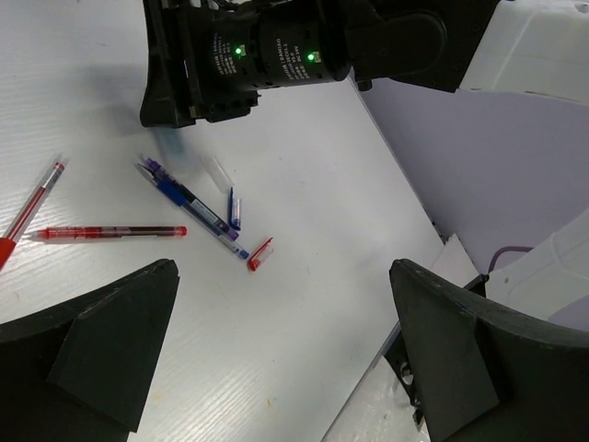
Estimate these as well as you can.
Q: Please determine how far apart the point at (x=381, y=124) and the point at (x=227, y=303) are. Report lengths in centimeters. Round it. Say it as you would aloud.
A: Fifty-six centimetres
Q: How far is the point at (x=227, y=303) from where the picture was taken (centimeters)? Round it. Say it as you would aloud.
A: Thirty-four centimetres
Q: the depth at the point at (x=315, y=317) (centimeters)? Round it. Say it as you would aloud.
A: Forty-one centimetres
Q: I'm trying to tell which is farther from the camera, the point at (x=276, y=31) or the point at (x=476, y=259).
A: The point at (x=476, y=259)
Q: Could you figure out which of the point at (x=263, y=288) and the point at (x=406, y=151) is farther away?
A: The point at (x=406, y=151)
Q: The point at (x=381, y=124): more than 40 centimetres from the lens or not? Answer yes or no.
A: Yes
